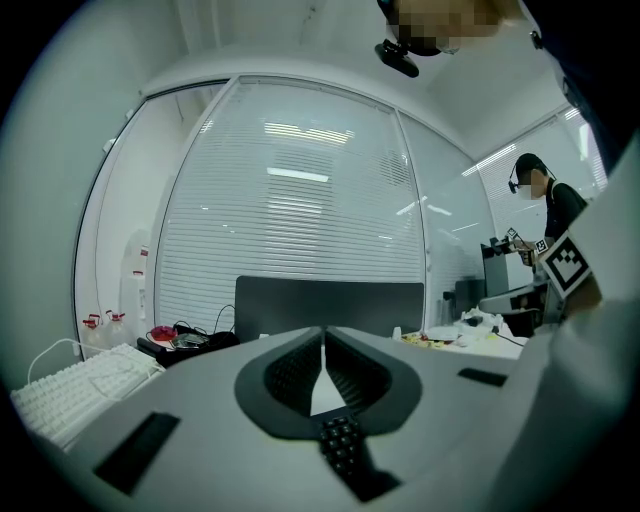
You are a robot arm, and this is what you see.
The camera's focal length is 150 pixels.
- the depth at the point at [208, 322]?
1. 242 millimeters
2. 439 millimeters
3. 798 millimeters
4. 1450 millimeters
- 2. 439 millimeters
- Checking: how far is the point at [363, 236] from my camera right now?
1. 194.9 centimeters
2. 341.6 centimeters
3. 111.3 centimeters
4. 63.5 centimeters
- 4. 63.5 centimeters
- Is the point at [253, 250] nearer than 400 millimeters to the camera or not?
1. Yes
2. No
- 2. No
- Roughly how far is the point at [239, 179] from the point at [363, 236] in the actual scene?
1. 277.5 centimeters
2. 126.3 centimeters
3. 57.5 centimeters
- 3. 57.5 centimeters
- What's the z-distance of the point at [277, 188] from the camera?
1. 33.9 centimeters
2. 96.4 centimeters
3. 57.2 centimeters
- 3. 57.2 centimeters
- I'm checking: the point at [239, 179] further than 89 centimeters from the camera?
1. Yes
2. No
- 2. No
